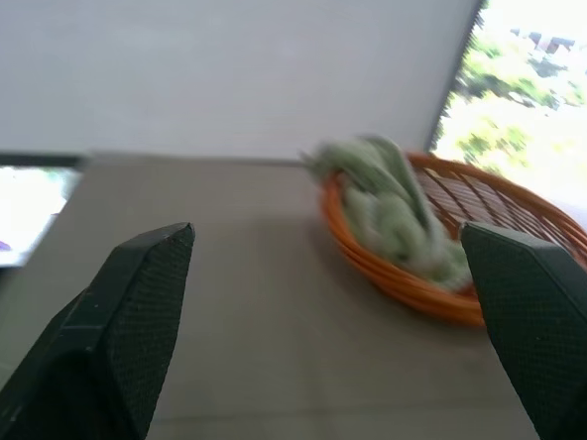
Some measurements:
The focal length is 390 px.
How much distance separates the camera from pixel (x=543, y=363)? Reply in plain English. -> The distance between the camera and pixel (x=543, y=363) comes out to 0.070 m.
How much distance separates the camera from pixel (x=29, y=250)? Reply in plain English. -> The distance between the camera and pixel (x=29, y=250) comes out to 0.416 m.
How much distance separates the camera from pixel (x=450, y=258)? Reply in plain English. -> The distance between the camera and pixel (x=450, y=258) comes out to 0.336 m.
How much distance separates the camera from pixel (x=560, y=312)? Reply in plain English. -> The distance between the camera and pixel (x=560, y=312) comes out to 0.067 m.
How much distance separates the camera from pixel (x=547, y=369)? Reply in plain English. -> The distance between the camera and pixel (x=547, y=369) comes out to 0.069 m.
